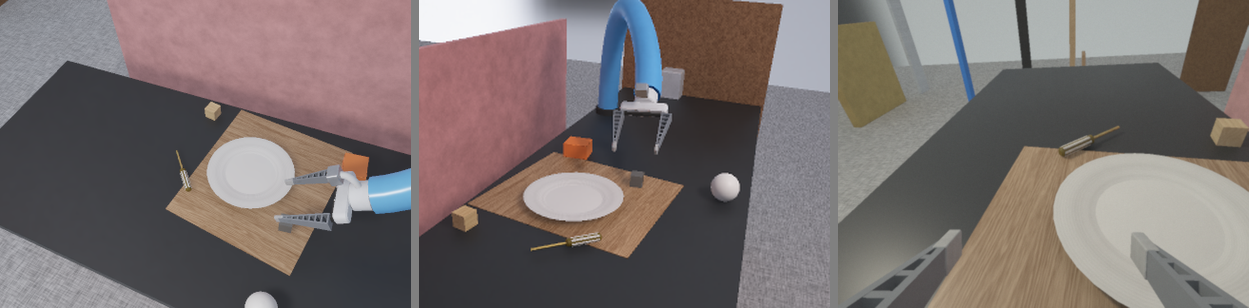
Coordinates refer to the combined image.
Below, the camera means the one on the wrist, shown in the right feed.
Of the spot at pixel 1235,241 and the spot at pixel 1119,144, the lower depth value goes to the spot at pixel 1235,241.
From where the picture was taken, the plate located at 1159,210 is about 26.9 cm away.
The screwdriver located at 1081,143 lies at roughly 38.7 cm from the camera.
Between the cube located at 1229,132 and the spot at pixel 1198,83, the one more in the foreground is the cube located at 1229,132.
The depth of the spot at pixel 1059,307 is 19.4 cm.
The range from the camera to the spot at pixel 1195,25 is 215.8 cm.
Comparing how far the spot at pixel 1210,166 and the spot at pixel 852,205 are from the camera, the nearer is the spot at pixel 1210,166.
